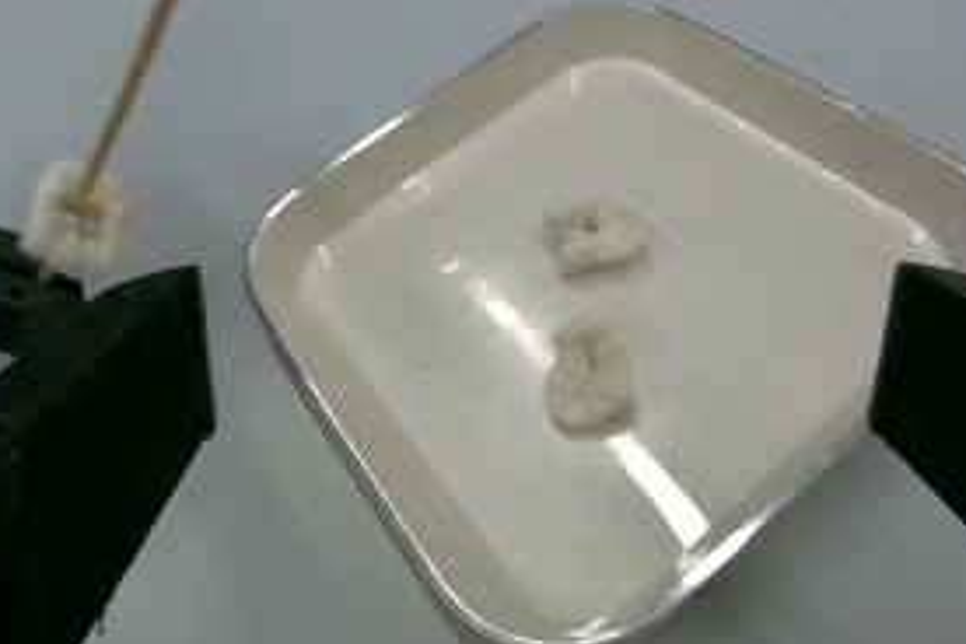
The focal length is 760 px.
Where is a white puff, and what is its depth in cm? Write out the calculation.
Position in the image: (71, 239)
Edge pixels: (34, 205), (127, 236)
Apparent size = √((127 − 34)² + (236 − 205)²) = 98 px
Physical size ≈ 1.9 cm
Depth = focal length × physical size ÷ apparent size = 760 × 1.9 ÷ 98 = 14.7 cm
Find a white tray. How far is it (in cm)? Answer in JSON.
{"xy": [568, 533], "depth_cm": 16.2}
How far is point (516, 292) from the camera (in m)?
0.203
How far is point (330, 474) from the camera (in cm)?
18.7
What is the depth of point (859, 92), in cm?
21.8
